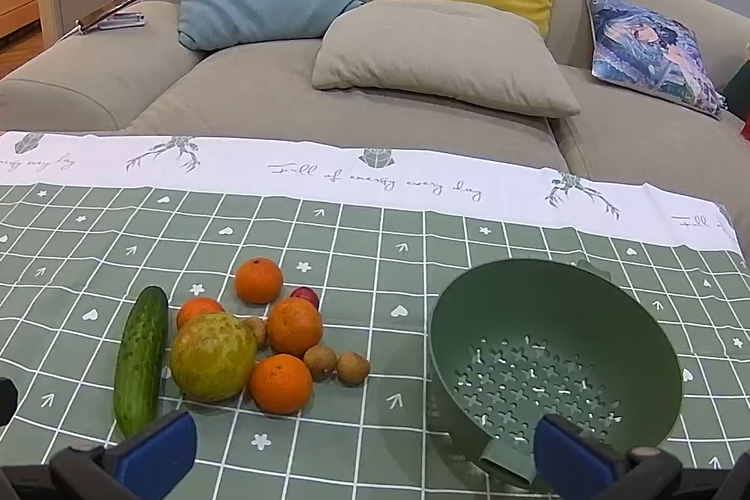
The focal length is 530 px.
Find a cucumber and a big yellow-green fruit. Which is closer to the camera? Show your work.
Cucumber: pixel (147, 323), depth ≈ 40.2 cm
Big yellow-green fruit: pixel (213, 349), depth ≈ 36.0 cm
Comparison: 36.0 < 40.2
Closer to the camera: big yellow-green fruit
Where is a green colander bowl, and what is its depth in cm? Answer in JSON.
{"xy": [528, 339], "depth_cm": 44.6}
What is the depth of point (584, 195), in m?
0.675
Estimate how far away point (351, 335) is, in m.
0.454
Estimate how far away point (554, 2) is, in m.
1.124
